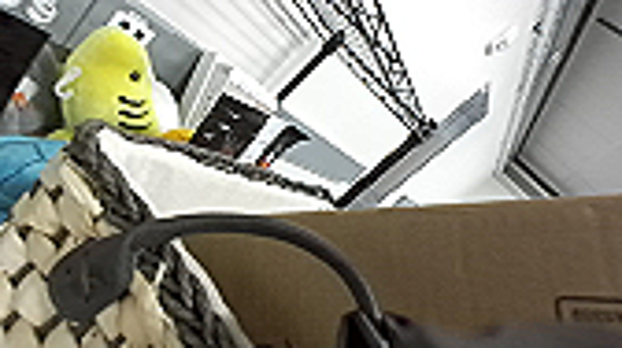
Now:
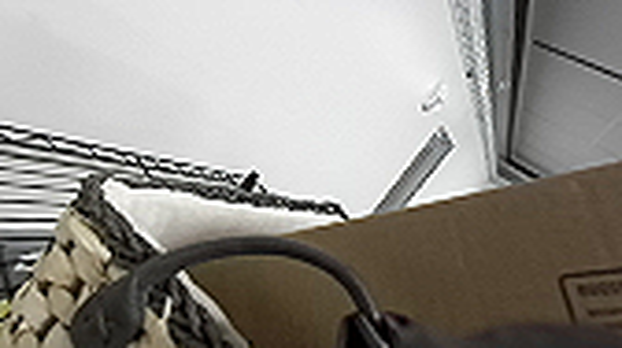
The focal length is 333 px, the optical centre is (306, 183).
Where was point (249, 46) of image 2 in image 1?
out of view
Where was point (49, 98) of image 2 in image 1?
out of view
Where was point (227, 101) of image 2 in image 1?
[250, 25]
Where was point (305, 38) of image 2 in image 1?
out of view
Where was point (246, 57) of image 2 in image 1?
out of view
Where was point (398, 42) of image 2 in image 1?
out of view
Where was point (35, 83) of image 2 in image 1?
out of view
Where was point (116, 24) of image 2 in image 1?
out of view
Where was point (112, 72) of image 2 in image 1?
out of view
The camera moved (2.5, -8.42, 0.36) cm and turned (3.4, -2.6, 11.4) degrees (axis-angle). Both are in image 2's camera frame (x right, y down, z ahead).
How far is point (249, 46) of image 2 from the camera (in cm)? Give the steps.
In image 1: out of view, so can't triangulate
Depth: about 67.4 cm
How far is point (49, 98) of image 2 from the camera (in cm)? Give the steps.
In image 1: out of view, so can't triangulate
Depth: about 49.1 cm
